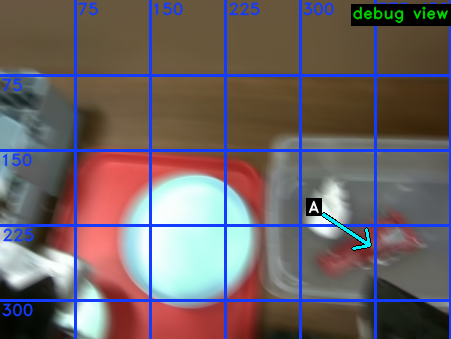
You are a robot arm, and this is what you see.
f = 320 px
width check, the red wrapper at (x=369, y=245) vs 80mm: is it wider No.
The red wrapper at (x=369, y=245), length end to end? 133mm.
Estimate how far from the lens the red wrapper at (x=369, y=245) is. 412mm.
